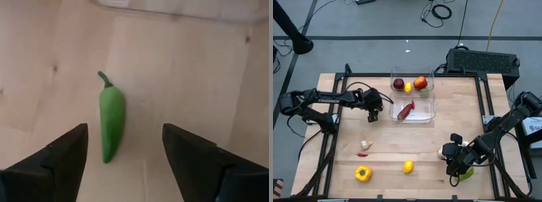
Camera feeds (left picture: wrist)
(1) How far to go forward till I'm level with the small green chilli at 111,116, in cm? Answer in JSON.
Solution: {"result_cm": 2.1}
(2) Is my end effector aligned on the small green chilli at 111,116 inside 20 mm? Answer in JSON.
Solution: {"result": true}
